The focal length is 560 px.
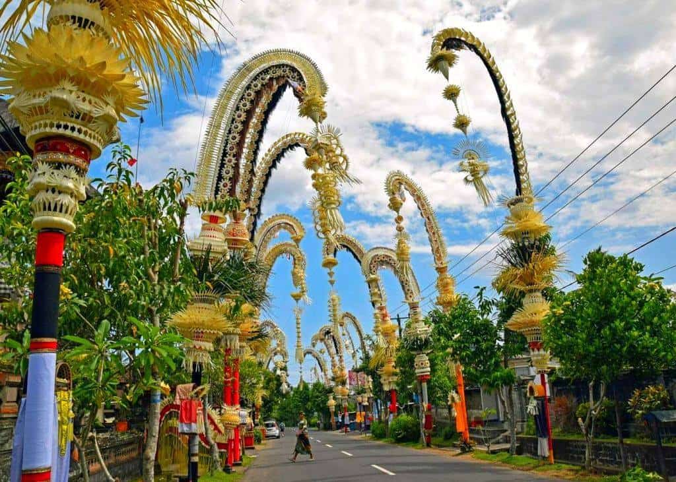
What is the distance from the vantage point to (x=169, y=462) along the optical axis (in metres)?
13.2

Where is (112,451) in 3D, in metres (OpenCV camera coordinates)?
(-5.15, 4.81, 12.80)

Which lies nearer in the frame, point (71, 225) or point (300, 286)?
point (71, 225)

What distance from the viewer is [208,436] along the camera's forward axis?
14.7 metres

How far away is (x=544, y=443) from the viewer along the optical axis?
1573 cm

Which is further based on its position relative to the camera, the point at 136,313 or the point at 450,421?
the point at 450,421

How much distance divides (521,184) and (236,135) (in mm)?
8825

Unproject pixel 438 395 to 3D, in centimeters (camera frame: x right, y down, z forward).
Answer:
(593, 917, 3325)

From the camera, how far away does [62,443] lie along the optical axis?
5.68 m

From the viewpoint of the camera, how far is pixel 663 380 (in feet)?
49.4

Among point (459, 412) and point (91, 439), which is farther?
point (459, 412)

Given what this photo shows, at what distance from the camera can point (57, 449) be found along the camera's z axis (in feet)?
16.3

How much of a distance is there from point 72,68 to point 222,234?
6.92 meters

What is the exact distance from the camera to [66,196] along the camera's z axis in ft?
15.9

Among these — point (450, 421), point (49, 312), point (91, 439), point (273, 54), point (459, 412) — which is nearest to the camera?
point (49, 312)

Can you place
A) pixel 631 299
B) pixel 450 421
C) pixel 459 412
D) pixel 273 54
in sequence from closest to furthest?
pixel 631 299 → pixel 273 54 → pixel 459 412 → pixel 450 421

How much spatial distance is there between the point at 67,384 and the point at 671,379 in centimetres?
1470

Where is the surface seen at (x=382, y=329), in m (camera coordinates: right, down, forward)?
(2.62, 5.20, 32.97)

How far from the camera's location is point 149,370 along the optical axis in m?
6.54

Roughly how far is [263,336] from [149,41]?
644 inches

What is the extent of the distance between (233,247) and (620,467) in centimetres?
1034

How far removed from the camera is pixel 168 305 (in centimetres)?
871

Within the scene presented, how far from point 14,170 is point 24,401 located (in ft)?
22.0
